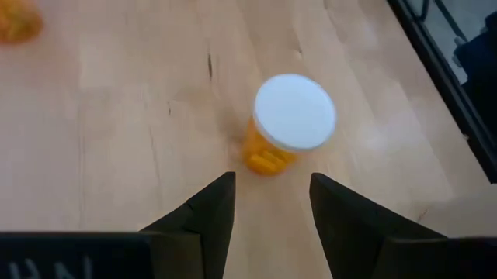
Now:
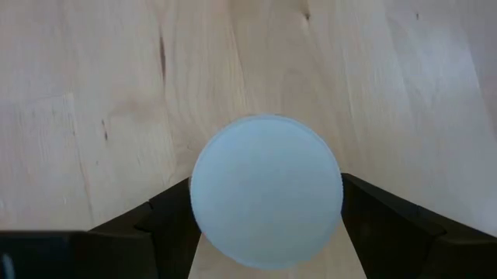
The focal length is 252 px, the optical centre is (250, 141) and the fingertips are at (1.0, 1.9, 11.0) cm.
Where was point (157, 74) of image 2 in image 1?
[205, 75]
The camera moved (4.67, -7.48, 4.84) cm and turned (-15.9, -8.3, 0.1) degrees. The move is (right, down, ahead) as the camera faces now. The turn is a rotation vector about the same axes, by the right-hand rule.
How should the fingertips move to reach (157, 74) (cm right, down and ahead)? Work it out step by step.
In image 1: (205, 75)
Lens distortion: small
With the camera's turn undone = (205, 75) rotated by (15.9, 8.3, -0.1) degrees = (239, -6)
Shift in x = 239 - 157 = 82 px
Pixels from centre = 239 - 250 = -11 px
Depth = (focal length * move right - pixels from centre * move ahead) / shift = (252 * 4.67 - (-11) * 4.84) / 82 = (1176.84 - (-53.24)) / 82 = 1230.08 / 82 = 15.0 cm
Right of the camera = (x - centre x) * depth / focal length = (157 - 250) * 15.0 / 252 = -5.5 cm
Down from the camera = (y - centre y) * depth / focal length = (74 - 141) * 15.0 / 252 = -4.0 cm
Offset = (right, down, depth) - fingertips = (-5.5, -4.0, 15.0) - (1.0, 1.9, 11.0) = (-6.5, -5.9, 4.0) cm
Between the fingers? no
